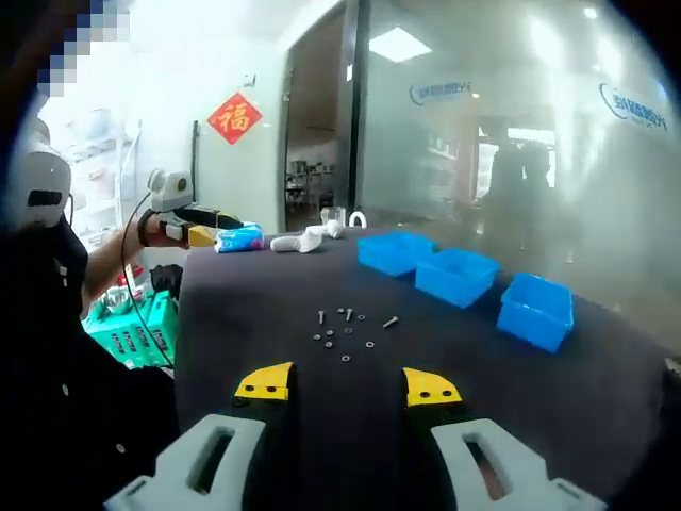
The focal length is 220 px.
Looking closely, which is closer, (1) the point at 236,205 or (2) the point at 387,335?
(2) the point at 387,335

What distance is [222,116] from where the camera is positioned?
121.5 cm

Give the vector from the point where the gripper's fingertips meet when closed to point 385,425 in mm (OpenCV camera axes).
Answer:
(15, 79, 21)

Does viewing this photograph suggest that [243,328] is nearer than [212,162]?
Yes

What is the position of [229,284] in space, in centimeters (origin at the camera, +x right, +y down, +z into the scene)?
(-23.1, 4.2, 37.4)

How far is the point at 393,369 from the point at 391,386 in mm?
24

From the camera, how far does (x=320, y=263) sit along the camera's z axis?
49.9 centimetres

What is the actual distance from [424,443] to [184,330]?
316mm

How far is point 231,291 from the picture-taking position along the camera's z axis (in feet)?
1.161

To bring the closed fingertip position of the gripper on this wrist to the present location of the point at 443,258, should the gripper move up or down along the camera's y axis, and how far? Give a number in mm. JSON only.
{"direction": "up", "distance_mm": 64}

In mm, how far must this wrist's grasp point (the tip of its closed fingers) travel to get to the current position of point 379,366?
106

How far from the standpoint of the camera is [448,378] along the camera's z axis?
19.6 centimetres

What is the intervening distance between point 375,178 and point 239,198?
1.186 meters

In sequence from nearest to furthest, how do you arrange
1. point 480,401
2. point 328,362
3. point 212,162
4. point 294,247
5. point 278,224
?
point 480,401
point 328,362
point 294,247
point 212,162
point 278,224

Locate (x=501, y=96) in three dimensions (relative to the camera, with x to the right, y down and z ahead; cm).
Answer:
(40.7, -45.6, 38.7)

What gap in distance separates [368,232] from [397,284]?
0.440 meters

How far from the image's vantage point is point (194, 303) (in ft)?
0.985

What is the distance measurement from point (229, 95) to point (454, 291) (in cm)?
190.6

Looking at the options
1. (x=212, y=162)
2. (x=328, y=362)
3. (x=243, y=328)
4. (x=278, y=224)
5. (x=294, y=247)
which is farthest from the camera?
(x=278, y=224)

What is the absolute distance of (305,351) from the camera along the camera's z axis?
23.5 cm

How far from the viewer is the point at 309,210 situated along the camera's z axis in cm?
207.5

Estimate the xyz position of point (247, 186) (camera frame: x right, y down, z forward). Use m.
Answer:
(-0.815, -0.584, 1.534)

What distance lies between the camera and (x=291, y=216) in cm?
185.1

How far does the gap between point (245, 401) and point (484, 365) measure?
24.7 cm

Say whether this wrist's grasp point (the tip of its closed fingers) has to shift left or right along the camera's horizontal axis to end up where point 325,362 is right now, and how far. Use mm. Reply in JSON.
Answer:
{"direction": "left", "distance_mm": 41}

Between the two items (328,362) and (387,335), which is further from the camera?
(387,335)

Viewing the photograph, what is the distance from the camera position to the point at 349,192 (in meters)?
0.941
